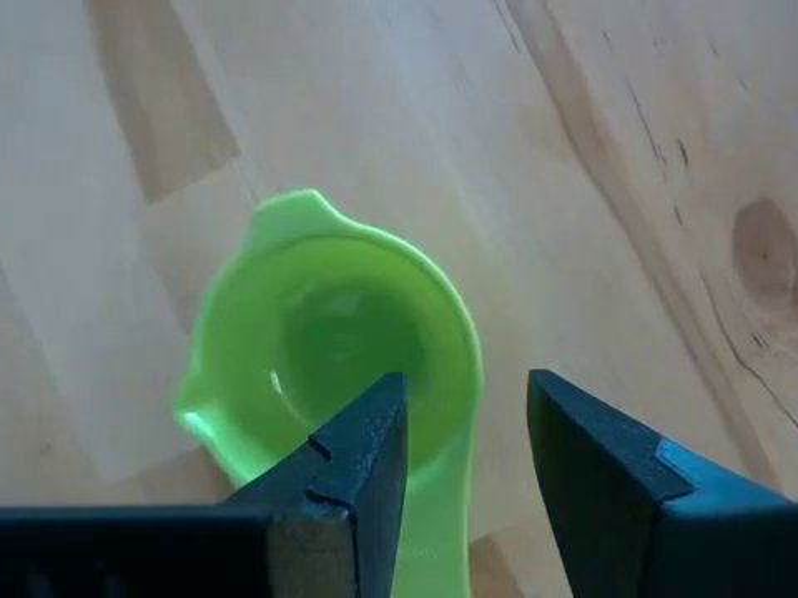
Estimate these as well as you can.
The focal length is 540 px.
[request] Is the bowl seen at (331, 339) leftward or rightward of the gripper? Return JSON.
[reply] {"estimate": "left"}
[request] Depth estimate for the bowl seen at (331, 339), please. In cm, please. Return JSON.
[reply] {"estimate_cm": 14.4}
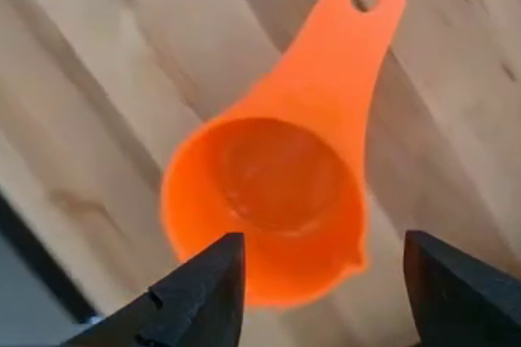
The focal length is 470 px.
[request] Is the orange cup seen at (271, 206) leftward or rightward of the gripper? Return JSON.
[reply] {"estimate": "left"}
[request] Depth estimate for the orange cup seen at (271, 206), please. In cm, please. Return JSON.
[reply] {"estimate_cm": 22.5}
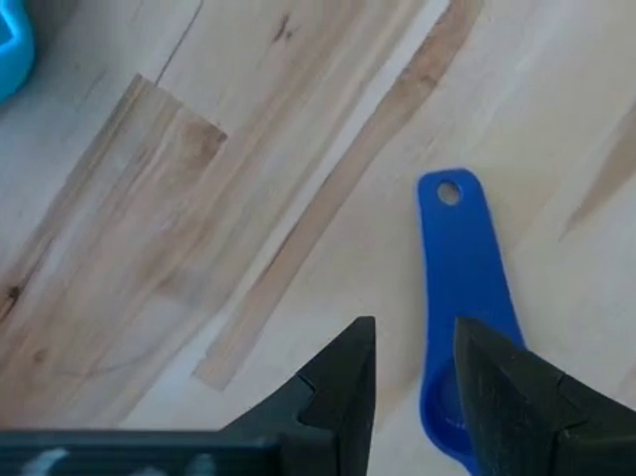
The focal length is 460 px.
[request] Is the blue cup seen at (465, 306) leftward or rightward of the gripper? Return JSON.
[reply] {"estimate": "right"}
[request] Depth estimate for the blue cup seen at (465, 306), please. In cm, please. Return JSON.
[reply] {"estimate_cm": 19.6}
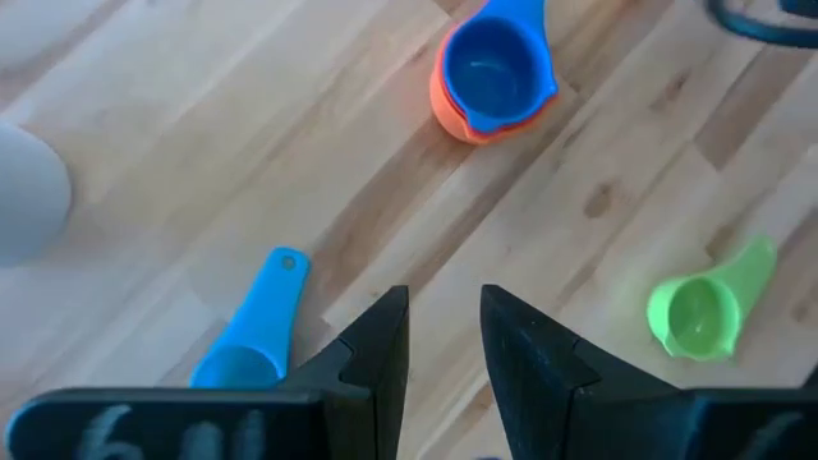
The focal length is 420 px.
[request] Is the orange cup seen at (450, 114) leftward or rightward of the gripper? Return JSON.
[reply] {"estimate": "right"}
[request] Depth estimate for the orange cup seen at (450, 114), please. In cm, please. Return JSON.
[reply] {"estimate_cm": 29.2}
